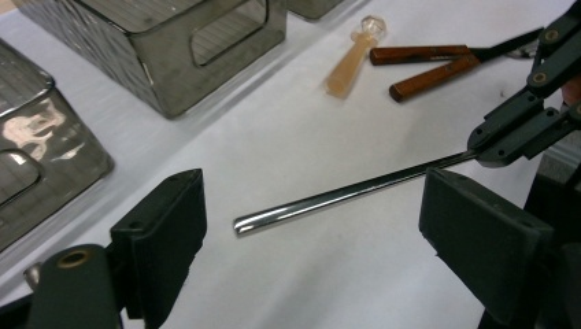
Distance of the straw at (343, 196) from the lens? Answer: 20.4 cm
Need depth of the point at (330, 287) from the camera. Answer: 17.3 cm
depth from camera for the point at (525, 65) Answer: 29.2 cm
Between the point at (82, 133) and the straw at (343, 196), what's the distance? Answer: 16.7 cm
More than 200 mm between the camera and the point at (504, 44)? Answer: yes
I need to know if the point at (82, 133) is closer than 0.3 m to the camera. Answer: yes
